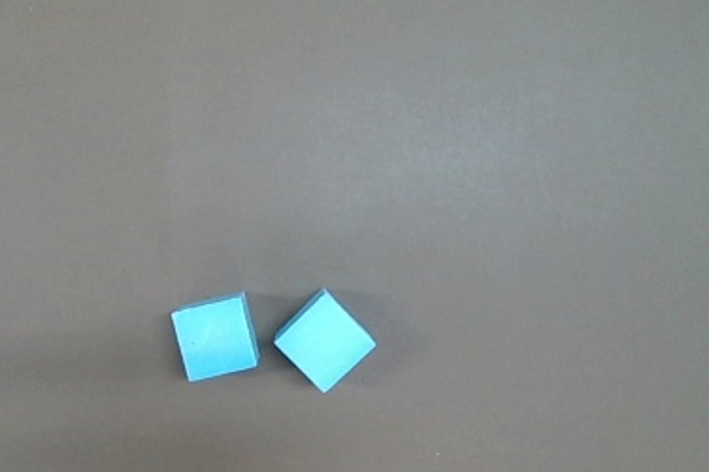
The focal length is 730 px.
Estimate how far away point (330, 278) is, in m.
0.652
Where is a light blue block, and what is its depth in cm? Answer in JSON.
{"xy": [323, 342], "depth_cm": 60.8}
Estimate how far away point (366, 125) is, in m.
0.629
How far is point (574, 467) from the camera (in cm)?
66.5
